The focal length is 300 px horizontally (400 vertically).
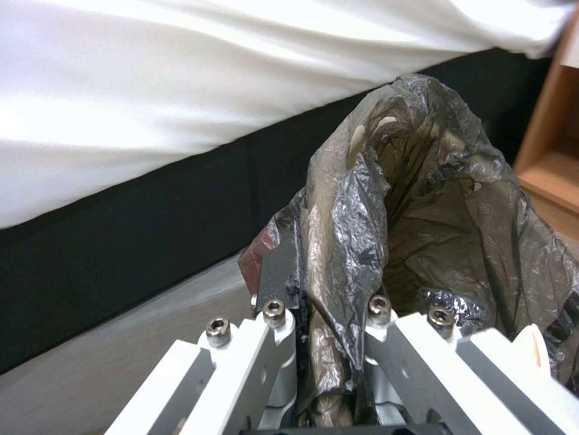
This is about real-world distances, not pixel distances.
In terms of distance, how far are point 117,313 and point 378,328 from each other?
0.427 m

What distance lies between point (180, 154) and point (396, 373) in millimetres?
323

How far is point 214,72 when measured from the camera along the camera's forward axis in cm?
32.9

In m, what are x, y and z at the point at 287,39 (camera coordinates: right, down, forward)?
(-0.001, -0.163, 0.353)

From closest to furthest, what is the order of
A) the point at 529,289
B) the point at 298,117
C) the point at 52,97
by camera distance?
1. the point at 529,289
2. the point at 52,97
3. the point at 298,117

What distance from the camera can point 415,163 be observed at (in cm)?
16.5

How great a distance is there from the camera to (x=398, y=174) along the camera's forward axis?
16.7 centimetres

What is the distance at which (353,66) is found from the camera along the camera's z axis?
1.356ft

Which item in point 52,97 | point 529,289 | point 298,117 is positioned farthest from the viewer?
point 298,117

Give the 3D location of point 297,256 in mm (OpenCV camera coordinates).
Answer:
(3, 11, 123)

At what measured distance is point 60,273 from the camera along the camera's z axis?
0.350 meters

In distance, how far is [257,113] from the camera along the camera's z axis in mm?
383

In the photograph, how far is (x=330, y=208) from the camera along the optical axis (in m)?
0.121

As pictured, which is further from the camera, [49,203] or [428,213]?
[49,203]

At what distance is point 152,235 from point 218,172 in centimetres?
10.8

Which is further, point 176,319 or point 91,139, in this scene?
point 176,319

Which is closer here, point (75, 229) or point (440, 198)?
point (440, 198)

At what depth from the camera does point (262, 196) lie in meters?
0.463

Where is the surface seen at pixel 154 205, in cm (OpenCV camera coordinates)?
(-17.2, -1.5, 37.4)

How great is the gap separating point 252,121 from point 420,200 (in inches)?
10.11

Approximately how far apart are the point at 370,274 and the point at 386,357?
0.023 m

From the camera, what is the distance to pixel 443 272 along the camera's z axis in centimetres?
18.8

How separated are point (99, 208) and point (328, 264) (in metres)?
0.332
